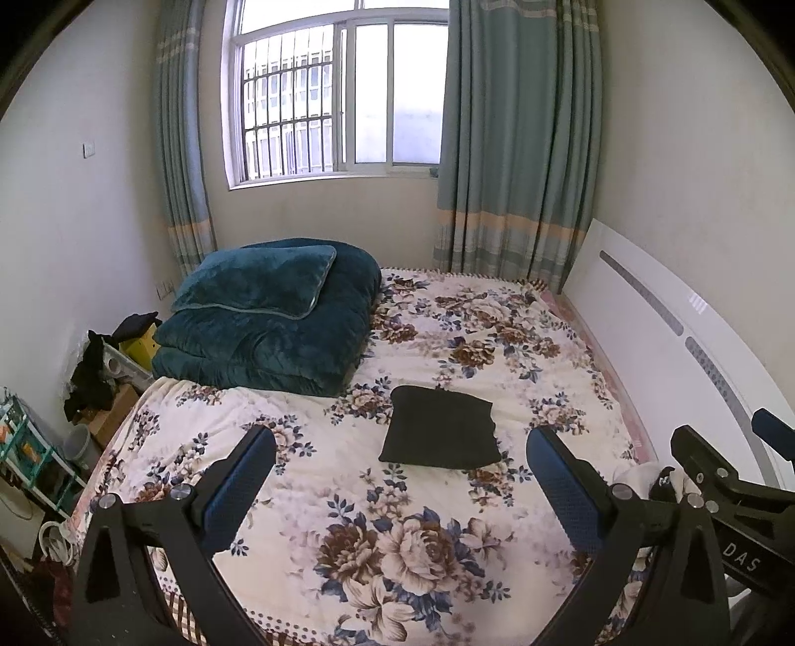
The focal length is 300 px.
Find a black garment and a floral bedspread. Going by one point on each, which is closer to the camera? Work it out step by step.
Black garment: at (441, 428), depth ≈ 82.6 cm
Floral bedspread: at (377, 536), depth ≈ 57.9 cm
Depths: 57.9 < 82.6
Closer: floral bedspread
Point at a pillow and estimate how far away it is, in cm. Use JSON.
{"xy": [257, 280], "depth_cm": 106.7}
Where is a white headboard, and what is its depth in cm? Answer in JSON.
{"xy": [661, 342], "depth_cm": 81.1}
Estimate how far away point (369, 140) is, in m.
1.559
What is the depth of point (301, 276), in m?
1.076
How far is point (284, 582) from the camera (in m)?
0.455
